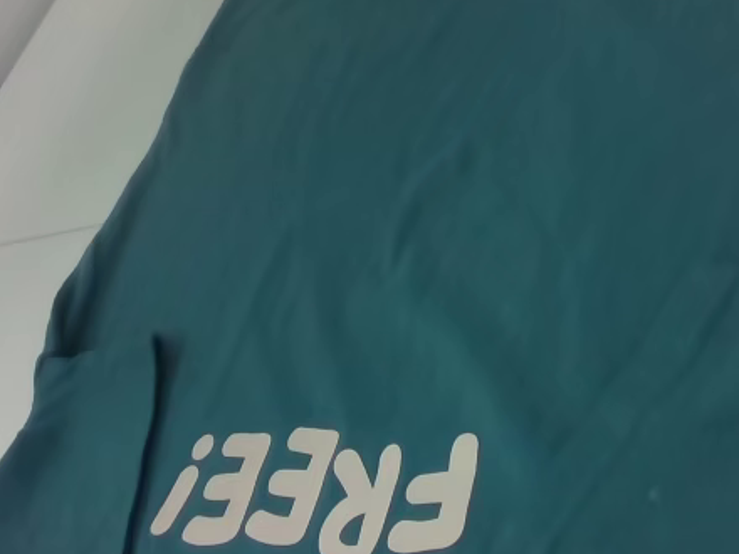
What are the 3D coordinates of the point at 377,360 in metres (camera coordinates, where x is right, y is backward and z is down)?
(0.003, -0.444, 0.036)

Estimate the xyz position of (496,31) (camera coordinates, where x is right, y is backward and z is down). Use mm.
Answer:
(67, -539, -129)

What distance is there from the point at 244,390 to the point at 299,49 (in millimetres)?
266

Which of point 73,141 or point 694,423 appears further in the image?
point 73,141

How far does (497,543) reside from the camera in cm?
34.9

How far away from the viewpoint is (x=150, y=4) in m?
0.89

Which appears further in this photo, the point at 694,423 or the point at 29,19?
the point at 29,19

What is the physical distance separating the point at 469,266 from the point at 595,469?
0.13 m

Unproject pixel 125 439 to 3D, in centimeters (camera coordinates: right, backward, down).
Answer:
(-12.4, -52.6, 8.3)

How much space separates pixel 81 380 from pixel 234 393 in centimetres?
13.2

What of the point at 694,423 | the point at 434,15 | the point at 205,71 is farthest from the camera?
the point at 205,71

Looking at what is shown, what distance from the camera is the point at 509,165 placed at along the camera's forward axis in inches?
18.39

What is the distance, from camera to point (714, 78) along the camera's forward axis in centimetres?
41.8

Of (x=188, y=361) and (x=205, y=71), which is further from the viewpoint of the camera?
(x=205, y=71)

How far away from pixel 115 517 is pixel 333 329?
140 millimetres

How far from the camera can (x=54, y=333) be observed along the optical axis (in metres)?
0.62

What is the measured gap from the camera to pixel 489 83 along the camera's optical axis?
0.51m

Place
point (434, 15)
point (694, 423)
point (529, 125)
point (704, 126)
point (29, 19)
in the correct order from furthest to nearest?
point (29, 19) > point (434, 15) > point (529, 125) > point (704, 126) > point (694, 423)

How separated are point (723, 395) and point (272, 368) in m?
0.23

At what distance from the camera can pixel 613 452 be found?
0.34 meters

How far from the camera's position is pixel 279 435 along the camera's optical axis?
1.494 feet

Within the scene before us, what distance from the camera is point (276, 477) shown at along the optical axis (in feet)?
1.45

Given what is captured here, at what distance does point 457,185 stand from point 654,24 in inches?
4.49
